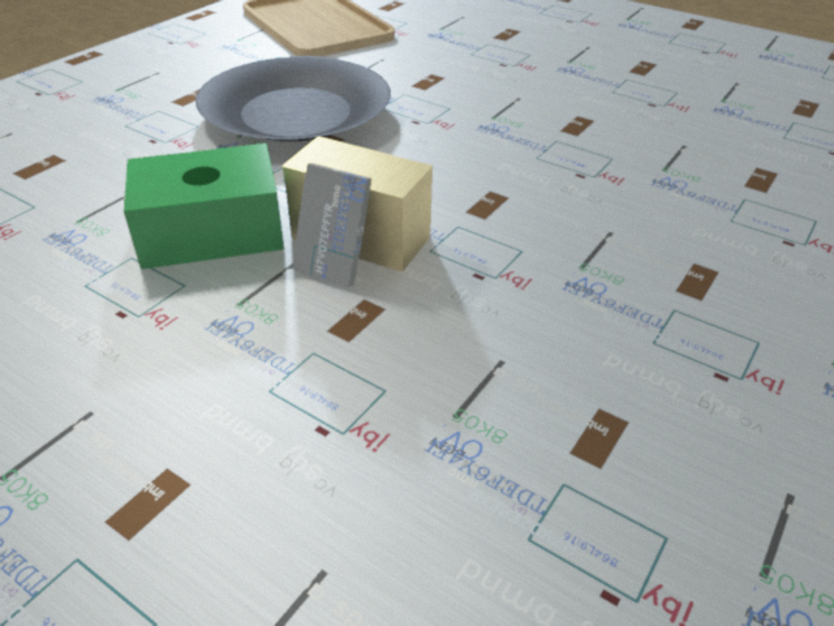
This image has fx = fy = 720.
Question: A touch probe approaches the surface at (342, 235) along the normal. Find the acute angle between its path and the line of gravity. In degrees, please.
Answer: 66 degrees

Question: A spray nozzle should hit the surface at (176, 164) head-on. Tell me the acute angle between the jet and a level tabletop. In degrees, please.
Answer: 90 degrees

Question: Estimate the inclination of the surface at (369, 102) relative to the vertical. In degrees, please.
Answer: 63 degrees

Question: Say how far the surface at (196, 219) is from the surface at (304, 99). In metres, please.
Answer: 0.26 metres

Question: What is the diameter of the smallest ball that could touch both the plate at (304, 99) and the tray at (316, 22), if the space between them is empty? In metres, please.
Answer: 0.05 metres

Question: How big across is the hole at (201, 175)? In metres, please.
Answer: 0.03 metres

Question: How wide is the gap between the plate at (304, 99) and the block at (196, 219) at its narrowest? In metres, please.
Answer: 0.06 metres

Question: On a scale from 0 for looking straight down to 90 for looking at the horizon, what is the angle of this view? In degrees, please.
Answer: 49 degrees

